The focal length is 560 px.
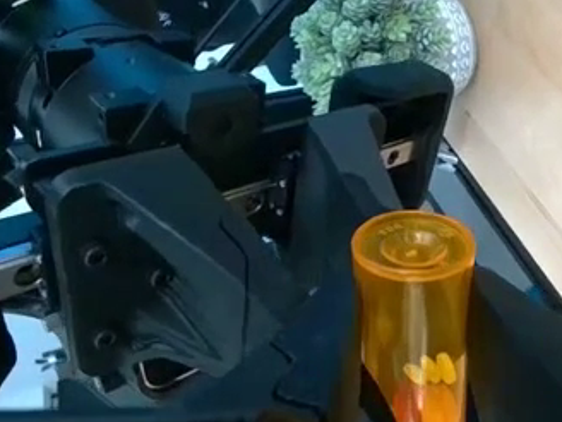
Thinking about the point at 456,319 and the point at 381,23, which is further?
the point at 381,23

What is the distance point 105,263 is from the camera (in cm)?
12.5

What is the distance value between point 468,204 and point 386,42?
0.198 metres

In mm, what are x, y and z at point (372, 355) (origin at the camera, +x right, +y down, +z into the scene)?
(16, 25, 97)

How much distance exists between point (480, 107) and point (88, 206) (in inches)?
15.93

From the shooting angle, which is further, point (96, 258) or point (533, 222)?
point (533, 222)

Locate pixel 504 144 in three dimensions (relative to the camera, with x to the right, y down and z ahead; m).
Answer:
(0.183, -0.054, 0.432)

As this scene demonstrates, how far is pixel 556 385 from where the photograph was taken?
60 mm

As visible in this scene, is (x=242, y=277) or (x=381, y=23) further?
(x=381, y=23)

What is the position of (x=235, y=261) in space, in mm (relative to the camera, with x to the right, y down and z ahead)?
(-8, 10, 109)

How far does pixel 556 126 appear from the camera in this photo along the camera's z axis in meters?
0.365

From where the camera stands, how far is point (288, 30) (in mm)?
484

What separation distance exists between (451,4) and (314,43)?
4.45 inches

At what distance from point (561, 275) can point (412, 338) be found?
0.364 m

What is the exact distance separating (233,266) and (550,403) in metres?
0.063

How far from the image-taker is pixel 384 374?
0.097m

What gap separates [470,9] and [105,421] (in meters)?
0.463

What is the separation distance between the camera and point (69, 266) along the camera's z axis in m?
0.121

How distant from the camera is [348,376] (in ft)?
0.267

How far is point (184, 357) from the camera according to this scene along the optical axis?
5.18 inches

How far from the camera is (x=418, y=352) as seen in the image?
0.093m

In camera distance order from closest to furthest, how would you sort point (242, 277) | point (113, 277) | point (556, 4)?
point (242, 277) → point (113, 277) → point (556, 4)

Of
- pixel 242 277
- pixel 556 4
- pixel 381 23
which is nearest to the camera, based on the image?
pixel 242 277
